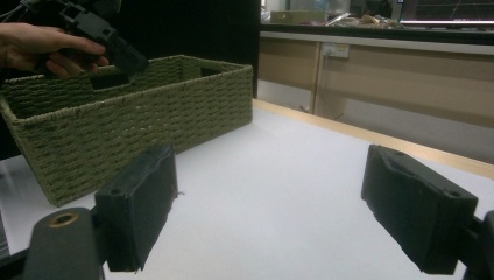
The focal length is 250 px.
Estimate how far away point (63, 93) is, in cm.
49.1
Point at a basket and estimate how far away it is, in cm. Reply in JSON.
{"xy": [87, 119], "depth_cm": 32.6}
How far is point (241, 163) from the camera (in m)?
0.412
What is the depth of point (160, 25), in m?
0.680
